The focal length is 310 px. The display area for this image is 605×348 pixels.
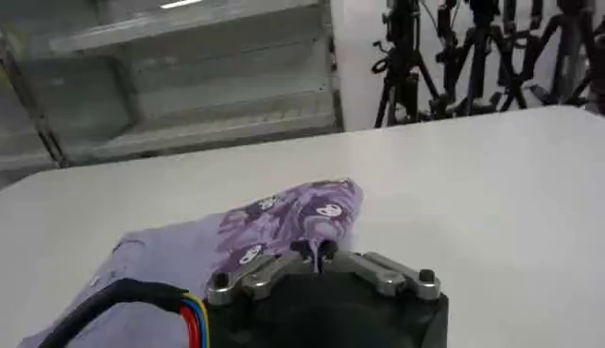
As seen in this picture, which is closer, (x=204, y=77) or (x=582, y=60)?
(x=582, y=60)

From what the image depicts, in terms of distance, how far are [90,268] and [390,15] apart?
1045 mm

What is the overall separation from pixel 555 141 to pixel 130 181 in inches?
28.72

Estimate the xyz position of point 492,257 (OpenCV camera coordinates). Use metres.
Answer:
(0.169, 0.070, 0.282)

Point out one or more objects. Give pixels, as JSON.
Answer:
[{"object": "T-shirt", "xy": [254, 238]}]

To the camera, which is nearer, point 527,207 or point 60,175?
point 527,207

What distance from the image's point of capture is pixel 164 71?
4.458ft

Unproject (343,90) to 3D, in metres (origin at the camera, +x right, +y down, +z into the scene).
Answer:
(0.157, -0.377, 1.320)

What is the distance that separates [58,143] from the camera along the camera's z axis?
1036 millimetres

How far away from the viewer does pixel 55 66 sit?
1.055 meters

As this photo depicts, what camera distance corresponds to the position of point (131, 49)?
1328 mm

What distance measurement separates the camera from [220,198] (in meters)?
0.473

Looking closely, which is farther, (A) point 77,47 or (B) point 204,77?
(B) point 204,77

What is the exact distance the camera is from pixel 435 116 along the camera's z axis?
109.6 centimetres

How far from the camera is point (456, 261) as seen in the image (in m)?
0.285

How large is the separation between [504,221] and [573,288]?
0.092 metres

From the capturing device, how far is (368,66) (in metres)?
1.292

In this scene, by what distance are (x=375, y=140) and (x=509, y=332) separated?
15.91 inches
